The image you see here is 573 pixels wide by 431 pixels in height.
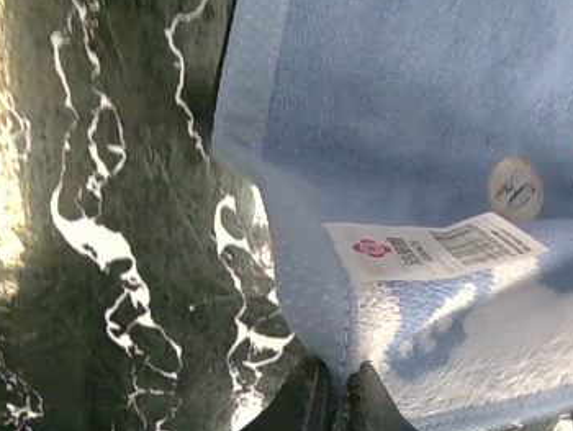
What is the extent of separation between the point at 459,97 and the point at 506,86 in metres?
0.02

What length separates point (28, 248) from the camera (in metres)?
0.23

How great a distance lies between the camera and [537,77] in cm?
23.5

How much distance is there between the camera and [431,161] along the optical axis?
24.2 cm

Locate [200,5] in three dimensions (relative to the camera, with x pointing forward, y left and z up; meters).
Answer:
(0.208, 0.026, 0.064)

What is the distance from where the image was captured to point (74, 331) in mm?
245

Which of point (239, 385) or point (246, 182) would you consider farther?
point (239, 385)

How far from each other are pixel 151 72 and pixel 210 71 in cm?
1.8

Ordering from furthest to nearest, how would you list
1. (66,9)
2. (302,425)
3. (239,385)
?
(239,385)
(66,9)
(302,425)

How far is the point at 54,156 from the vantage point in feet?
0.72

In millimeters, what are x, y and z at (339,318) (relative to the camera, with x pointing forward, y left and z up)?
(146, -12, -24)

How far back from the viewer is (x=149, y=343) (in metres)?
0.25

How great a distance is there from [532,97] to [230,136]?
114 mm

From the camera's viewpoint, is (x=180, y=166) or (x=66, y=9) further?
(x=180, y=166)

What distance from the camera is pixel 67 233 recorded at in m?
0.23

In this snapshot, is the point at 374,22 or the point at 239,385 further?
the point at 239,385

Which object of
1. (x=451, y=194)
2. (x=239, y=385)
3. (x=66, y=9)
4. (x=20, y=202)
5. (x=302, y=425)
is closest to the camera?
(x=302, y=425)

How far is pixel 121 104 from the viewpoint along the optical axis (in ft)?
0.71

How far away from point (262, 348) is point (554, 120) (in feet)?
0.49

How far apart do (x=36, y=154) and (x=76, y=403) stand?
0.10 m

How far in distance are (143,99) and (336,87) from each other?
0.210 feet

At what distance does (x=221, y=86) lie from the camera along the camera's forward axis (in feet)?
0.72

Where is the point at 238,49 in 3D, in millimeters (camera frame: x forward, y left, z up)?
(215, 15, 53)
